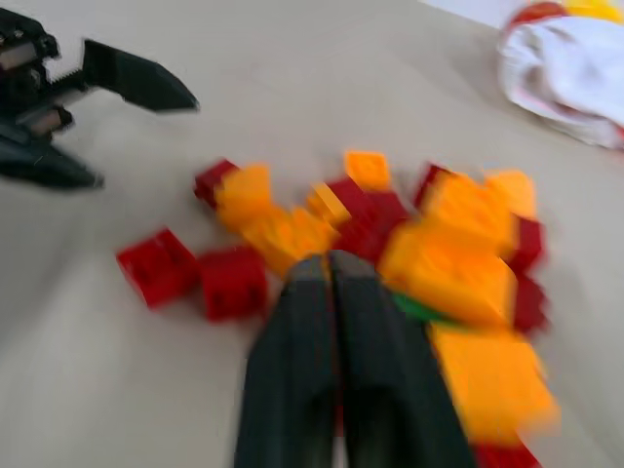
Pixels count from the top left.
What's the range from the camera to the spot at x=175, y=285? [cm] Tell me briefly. It's roughly 18.9 centimeters from the lens.
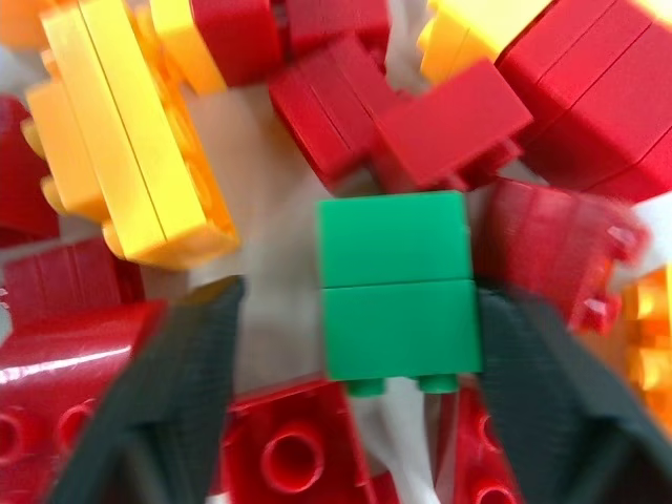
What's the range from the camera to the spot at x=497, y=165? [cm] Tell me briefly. It's roughly 9.3 centimeters from the lens.
